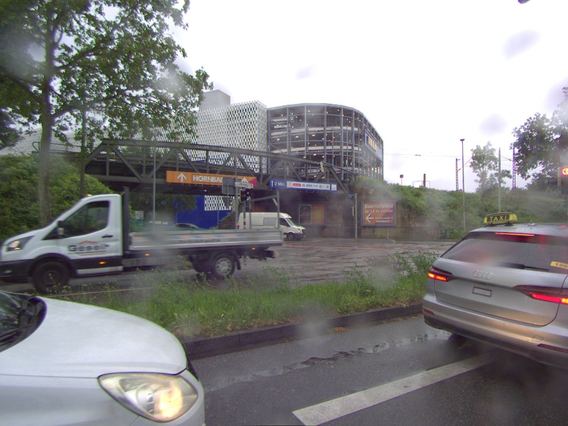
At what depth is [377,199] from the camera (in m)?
40.2

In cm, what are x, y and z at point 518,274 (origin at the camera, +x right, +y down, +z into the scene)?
(215, 54, 318)

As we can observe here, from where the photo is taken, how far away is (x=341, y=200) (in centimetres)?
4220

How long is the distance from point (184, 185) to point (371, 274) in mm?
35536

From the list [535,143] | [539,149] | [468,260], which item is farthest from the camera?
[535,143]

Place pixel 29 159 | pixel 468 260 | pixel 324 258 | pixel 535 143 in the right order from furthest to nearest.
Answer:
pixel 535 143, pixel 29 159, pixel 324 258, pixel 468 260

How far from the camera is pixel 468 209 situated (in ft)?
149

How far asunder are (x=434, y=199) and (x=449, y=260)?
132ft

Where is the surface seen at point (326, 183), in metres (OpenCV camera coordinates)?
(4.98, -3.25, 40.72)

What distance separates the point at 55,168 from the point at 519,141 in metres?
62.7

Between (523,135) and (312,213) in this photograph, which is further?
(523,135)

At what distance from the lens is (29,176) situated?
2424 centimetres

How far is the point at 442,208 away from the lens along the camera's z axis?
41.5 meters

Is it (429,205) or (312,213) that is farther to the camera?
(312,213)

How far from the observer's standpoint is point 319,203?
43.1 meters

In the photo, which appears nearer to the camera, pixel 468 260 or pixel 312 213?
pixel 468 260

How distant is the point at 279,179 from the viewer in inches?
1479

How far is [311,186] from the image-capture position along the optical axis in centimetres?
3956

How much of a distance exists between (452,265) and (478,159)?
50.5m

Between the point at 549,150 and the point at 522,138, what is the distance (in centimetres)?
469

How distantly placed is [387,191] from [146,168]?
1017 inches

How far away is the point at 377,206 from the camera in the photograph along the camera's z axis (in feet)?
132

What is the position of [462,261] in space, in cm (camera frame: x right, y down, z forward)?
(190, 50, 370)
